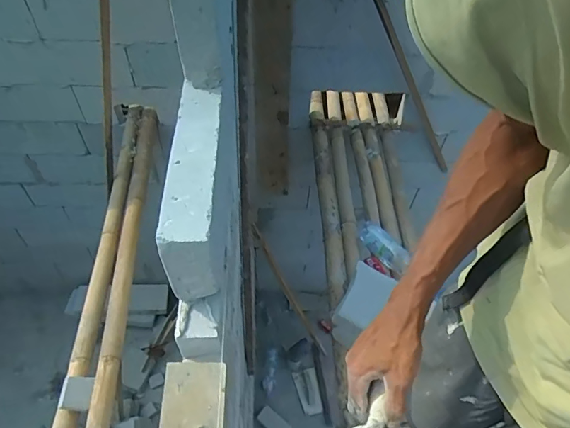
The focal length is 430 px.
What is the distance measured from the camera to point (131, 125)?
79.42 inches

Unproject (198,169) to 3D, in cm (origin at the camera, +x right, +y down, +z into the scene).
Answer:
(-13.7, -7.0, 67.5)

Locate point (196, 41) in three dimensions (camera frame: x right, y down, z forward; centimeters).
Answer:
(-17.5, -33.9, 84.0)

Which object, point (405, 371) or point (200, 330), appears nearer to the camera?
point (405, 371)

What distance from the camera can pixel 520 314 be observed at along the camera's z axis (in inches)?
19.44

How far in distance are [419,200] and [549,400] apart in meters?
1.971

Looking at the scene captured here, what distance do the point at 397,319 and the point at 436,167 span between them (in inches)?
79.17

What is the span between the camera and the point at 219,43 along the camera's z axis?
94.2cm

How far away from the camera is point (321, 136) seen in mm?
1900

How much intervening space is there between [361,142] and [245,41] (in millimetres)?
955

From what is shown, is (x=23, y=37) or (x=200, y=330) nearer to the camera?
(x=200, y=330)

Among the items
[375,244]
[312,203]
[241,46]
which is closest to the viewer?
[241,46]

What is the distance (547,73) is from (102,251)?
157.6 centimetres

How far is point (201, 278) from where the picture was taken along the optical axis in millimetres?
671

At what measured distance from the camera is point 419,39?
0.276m

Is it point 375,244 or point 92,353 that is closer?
point 92,353

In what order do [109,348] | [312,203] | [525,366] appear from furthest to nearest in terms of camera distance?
[312,203], [109,348], [525,366]

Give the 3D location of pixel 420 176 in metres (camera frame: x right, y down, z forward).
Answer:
(0.745, -0.204, 2.346)

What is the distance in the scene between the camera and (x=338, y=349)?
1.309 meters

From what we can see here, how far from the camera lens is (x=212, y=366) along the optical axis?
2.412 ft

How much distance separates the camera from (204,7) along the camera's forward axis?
764 millimetres

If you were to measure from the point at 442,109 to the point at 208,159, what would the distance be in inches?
62.01
